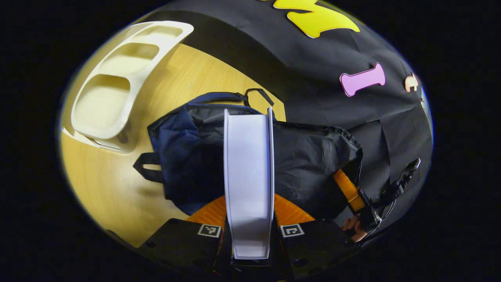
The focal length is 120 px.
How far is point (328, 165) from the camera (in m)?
0.208
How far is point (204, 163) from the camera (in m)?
0.226
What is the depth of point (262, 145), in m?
0.104
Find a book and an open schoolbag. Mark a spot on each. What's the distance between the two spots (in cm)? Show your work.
Book: at (248, 184), depth ≈ 9.8 cm
Open schoolbag: at (309, 164), depth ≈ 22.1 cm
Offset across the image ≈ 11.7 cm
Depth offset = 22.1 - 9.8 = 12.3 cm
Straight-line distance = √(offset across the image² + depth offset²) = √(11.7² + 12.3²) = 17.0 cm
